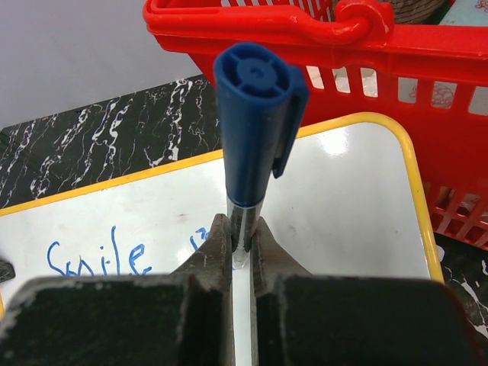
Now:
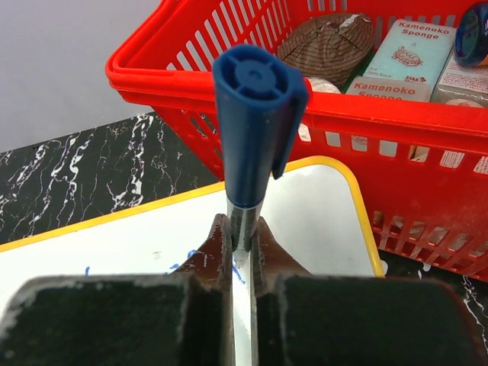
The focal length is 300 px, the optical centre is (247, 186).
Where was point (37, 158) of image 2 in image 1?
[80, 122]
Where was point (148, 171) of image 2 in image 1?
[185, 137]
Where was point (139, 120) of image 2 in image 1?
[178, 85]
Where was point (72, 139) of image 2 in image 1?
[113, 104]
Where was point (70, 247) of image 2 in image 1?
[104, 206]
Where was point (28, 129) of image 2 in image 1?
[72, 92]
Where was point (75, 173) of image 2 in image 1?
[114, 137]
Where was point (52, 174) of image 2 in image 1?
[93, 138]
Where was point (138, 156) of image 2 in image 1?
[176, 122]
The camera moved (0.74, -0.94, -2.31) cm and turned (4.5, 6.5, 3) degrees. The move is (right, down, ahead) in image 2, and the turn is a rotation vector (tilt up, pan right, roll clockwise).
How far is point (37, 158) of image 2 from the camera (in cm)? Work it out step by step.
Match in image 1: (80, 122)
Lens distortion: small
Corrected for the turn = (80, 122) rotated by (-4.5, -6.5, -3) degrees = (32, 153)
Shift in x = 32 - 37 = -5 px, too small to triangulate
Depth by eye ≈ 60.2 cm
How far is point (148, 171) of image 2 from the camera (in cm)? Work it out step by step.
Match in image 1: (185, 137)
Lens distortion: small
Corrected for the turn = (185, 137) rotated by (-4.5, -6.5, -3) degrees = (147, 164)
Shift in y = 164 - 171 = -7 px, too small to triangulate
Depth by eye ≈ 49.5 cm
